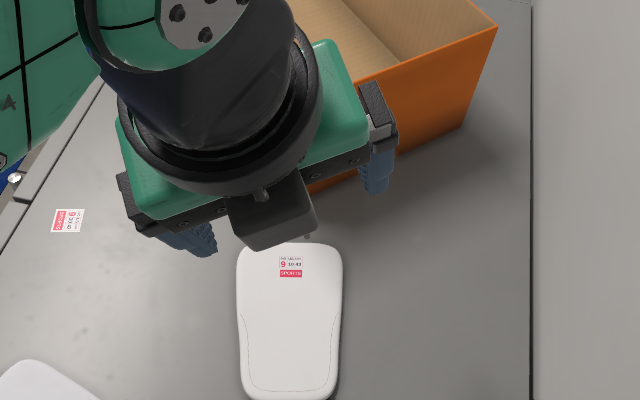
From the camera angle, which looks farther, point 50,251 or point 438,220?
point 438,220

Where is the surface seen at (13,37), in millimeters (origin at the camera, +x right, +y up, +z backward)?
(-43, 23, -83)

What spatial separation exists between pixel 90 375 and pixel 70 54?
1.174 feet

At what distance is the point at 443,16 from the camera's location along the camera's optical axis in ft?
1.665

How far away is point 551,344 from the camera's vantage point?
1.325 feet

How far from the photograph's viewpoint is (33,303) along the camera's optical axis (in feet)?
1.405

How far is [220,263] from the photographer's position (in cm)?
45.6

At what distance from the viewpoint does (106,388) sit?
397mm

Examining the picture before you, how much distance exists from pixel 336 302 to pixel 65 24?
1.197 ft

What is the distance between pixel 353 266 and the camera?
0.461m

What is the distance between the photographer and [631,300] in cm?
30.5

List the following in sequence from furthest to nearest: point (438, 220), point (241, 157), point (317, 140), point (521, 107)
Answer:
point (521, 107), point (438, 220), point (317, 140), point (241, 157)

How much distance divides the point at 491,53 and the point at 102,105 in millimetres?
389

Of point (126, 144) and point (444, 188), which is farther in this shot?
point (444, 188)

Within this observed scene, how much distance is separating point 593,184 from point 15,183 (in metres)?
0.484

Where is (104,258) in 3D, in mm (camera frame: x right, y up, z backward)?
(-164, -45, -452)

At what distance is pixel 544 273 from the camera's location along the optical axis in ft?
1.472

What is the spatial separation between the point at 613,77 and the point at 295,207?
30.2 cm

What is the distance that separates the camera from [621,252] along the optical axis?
1.074 feet

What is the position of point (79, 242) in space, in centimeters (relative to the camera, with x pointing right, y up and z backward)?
(-18.6, -3.3, -45.9)

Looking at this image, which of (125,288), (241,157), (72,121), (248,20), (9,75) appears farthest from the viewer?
(72,121)

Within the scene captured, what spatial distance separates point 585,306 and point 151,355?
0.938ft

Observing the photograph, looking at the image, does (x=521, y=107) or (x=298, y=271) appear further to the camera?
(x=521, y=107)
